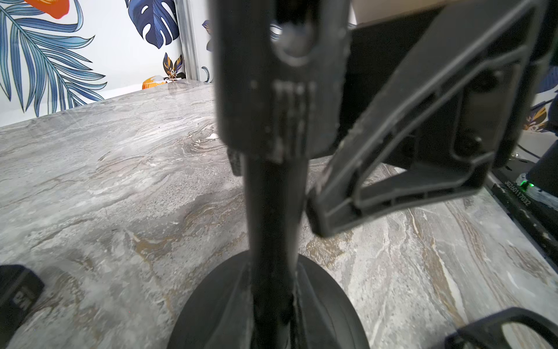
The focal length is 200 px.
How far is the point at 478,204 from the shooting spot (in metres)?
0.24

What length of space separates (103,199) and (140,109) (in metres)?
0.26

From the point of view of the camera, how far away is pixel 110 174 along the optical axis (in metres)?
0.23

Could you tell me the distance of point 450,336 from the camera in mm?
120

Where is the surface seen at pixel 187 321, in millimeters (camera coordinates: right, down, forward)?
(-51, 86, 114)

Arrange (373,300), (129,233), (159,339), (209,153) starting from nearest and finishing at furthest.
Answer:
(159,339) → (373,300) → (129,233) → (209,153)

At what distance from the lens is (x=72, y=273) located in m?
0.14

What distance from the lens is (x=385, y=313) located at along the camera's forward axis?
0.444ft

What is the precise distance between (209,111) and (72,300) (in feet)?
1.13

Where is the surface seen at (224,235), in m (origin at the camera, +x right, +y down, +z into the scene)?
(-0.046, 0.059, 0.175)

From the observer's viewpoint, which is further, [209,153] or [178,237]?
[209,153]

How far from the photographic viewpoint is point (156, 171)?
0.24 meters

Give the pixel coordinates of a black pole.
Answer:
(273, 211)

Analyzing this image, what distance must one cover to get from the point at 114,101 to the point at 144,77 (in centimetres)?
16.8

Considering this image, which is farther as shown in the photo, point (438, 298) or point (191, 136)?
point (191, 136)

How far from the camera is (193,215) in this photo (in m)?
0.19

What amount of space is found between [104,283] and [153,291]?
0.116 ft

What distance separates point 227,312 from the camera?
0.07 meters
